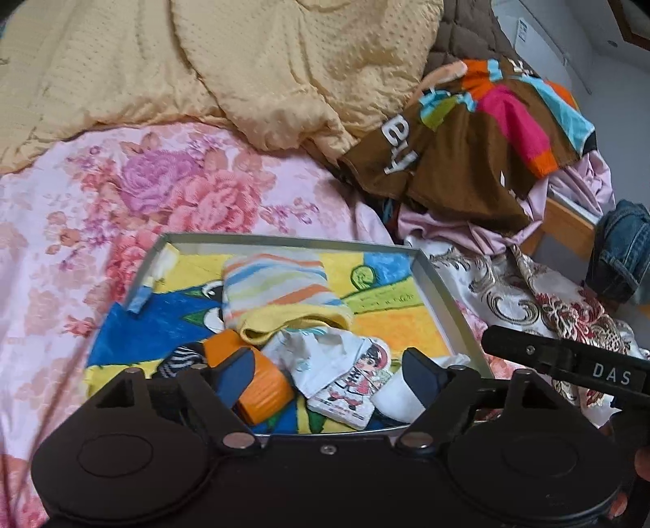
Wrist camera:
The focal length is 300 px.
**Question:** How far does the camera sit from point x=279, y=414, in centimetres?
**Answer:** 22.2 centimetres

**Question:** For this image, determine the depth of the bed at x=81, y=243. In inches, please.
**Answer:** 11.0 inches

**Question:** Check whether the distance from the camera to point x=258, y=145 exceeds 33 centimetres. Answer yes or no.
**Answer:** yes

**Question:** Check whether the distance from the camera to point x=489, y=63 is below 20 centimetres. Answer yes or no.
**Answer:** no

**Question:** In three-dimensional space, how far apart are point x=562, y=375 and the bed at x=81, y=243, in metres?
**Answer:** 0.455 metres

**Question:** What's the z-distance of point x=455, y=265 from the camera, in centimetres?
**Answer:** 42.6 centimetres

